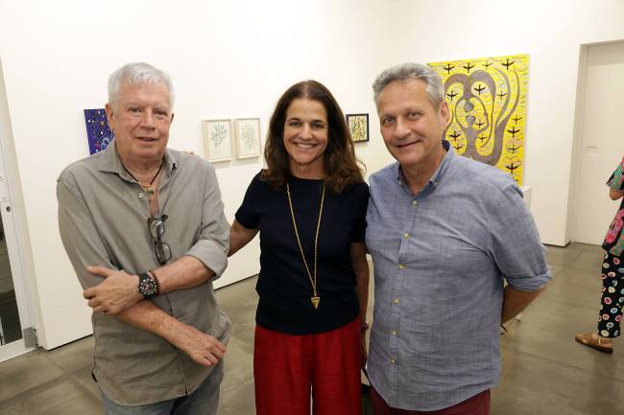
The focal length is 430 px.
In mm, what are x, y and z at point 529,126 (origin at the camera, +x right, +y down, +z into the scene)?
(2988, -1108, 5883)

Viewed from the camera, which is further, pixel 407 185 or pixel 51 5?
pixel 51 5

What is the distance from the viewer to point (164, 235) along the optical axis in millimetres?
1418

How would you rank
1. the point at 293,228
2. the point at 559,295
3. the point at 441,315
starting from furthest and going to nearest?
the point at 559,295
the point at 293,228
the point at 441,315

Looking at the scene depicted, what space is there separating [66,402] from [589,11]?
667cm

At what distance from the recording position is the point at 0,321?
344cm

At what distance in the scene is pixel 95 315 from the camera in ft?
4.68

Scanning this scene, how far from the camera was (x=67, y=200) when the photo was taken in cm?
130

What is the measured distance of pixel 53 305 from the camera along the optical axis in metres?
3.52

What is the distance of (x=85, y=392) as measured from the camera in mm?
2990

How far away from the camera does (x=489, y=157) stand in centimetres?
627

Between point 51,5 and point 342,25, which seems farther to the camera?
point 342,25

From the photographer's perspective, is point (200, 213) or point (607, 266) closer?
point (200, 213)

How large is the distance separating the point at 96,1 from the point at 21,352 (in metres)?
2.96

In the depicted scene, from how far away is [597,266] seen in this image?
5086 millimetres

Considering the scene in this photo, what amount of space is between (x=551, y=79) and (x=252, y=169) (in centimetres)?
407

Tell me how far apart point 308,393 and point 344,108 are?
5.14 meters

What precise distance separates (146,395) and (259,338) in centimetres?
46

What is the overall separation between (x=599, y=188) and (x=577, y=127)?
0.88 m

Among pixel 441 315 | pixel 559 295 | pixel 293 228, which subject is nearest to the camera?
pixel 441 315

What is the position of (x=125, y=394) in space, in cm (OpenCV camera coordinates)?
(-61, 61, 140)

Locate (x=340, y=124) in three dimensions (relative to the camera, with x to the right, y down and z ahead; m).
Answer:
(0.11, -0.33, 1.71)

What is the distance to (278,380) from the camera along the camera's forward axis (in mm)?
1635
